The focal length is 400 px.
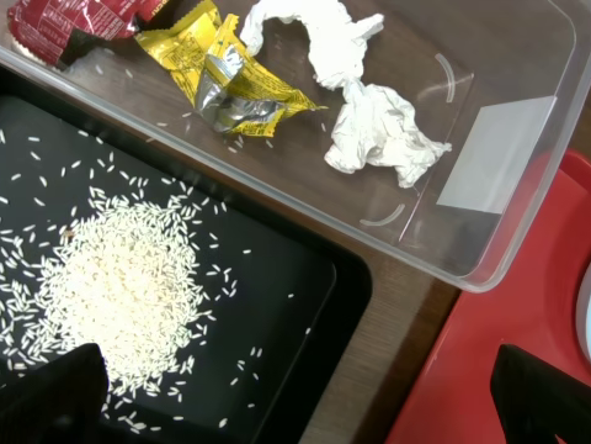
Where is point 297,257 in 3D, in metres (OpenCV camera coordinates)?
(0.001, 0.025, 0.289)

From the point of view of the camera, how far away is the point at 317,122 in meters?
0.285

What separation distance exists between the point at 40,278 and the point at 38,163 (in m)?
0.069

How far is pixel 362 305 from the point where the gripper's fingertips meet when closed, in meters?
0.176

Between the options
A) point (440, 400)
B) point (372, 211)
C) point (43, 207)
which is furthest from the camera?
point (440, 400)

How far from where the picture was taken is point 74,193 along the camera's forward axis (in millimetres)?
246

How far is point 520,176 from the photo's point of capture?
23.4 centimetres

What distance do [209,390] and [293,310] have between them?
80mm

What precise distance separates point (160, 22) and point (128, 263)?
153 millimetres

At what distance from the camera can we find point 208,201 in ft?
0.879

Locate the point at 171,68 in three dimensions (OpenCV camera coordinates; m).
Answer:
(-0.077, -0.096, 0.250)

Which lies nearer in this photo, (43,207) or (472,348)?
(43,207)

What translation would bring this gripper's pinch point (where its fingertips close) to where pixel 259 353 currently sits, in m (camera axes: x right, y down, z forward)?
(-0.027, 0.060, 0.192)

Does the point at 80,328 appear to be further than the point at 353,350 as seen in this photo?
No

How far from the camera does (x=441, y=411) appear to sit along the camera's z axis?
1.097 ft

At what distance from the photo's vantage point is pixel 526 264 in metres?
0.346

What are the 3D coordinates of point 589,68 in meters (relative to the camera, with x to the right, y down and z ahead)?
(0.170, -0.089, 0.226)

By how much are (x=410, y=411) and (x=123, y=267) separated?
251 millimetres

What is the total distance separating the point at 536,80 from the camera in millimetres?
252

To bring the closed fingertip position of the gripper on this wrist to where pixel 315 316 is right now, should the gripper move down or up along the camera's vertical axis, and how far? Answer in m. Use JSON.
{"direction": "down", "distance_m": 0.036}

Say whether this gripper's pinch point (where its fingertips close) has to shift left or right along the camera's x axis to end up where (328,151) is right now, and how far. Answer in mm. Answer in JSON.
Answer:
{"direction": "right", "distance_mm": 22}

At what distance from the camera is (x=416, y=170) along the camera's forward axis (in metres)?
0.280

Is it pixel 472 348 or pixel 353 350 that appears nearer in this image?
pixel 353 350

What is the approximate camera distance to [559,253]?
0.355 metres

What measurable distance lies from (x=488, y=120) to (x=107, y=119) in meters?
0.252

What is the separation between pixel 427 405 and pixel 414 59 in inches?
10.95

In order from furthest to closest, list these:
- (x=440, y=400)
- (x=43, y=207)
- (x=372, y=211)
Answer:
(x=440, y=400) > (x=372, y=211) > (x=43, y=207)
